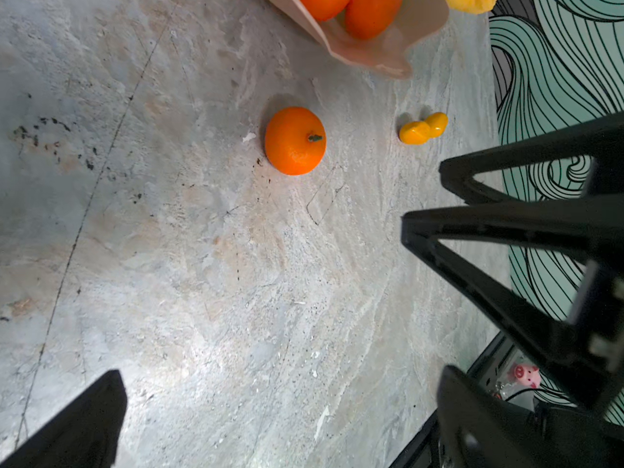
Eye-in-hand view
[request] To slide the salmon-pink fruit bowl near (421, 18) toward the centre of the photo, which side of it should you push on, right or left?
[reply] Right
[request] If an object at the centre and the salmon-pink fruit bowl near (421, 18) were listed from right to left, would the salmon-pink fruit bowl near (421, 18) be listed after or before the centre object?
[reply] Before
